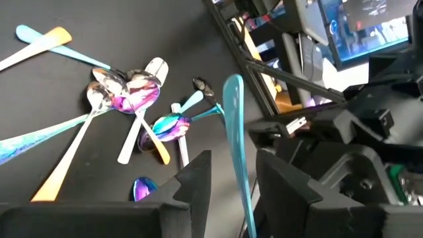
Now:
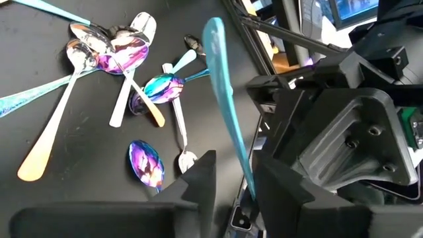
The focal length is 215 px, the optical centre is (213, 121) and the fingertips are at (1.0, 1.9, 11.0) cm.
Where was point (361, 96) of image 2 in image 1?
[352, 152]
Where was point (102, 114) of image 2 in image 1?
[111, 151]
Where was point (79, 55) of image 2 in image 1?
[97, 96]
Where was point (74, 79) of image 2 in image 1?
[90, 117]
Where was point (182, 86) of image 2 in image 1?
[189, 125]
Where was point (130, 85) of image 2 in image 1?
[140, 124]
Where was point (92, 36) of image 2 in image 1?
[110, 79]
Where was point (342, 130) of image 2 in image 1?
[337, 181]
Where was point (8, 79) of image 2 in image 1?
[33, 117]
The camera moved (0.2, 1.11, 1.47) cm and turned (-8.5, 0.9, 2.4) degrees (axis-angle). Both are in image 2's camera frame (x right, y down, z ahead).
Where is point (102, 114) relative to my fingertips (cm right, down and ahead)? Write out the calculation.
In image 1: (111, 151)
Lens distortion: small
Without the rotation = (111, 151) rotated by (8.5, -0.9, -2.4) degrees = (109, 123)
Disparity in y = 123 - 114 = 9 px, too small to triangulate
Depth by eye: about 26.1 cm
Right of the camera: about -13.7 cm
Down from the camera: about -0.8 cm
Offset = (right, down, depth) - fingertips = (-13.7, -0.8, 26.1) - (1.0, 1.9, 11.0) = (-14.7, -2.7, 15.1) cm
Between the fingers? no
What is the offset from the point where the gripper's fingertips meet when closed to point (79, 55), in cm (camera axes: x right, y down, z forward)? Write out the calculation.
In image 1: (97, 96)
Lens distortion: small
Without the rotation = (97, 96) rotated by (8.5, -0.9, -2.4) degrees = (88, 68)
Disparity in y = 68 - 55 = 13 px
Pixels from centre = 68 - 121 = -53 px
Depth = (focal length * move down - pixels from centre * move ahead) / disparity = (215 * 1.11 - (-53) * 1.47) / 13 = (238.65 - (-77.91)) / 13 = 316.56 / 13 = 24.4 cm
Right of the camera: about -15.4 cm
Down from the camera: about -7.5 cm
Offset = (right, down, depth) - fingertips = (-15.4, -7.5, 24.4) - (1.0, 1.9, 11.0) = (-16.4, -9.4, 13.4) cm
Between the fingers? no
